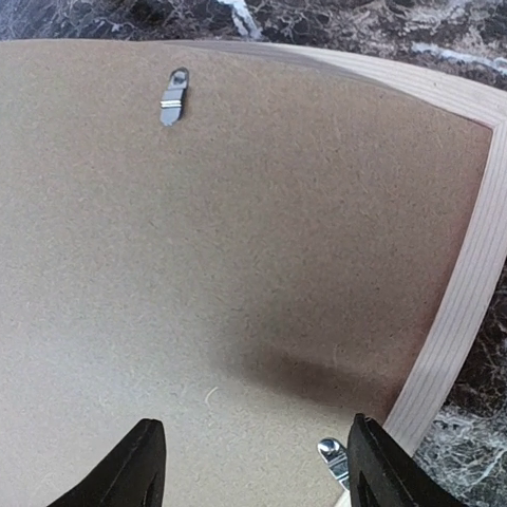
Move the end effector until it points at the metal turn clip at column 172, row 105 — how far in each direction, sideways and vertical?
3.4cm left, then 8.3cm up.

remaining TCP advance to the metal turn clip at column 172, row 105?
~8.4cm.

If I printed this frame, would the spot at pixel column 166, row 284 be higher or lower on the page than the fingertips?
Higher.

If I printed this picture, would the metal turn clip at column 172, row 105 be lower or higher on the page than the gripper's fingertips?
Higher.

